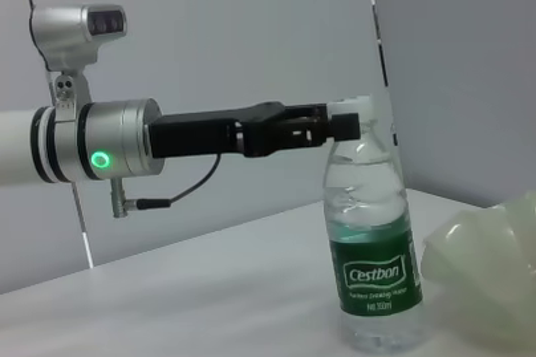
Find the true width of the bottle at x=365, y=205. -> The bottle at x=365, y=205 is approximately 5.6 centimetres in width.
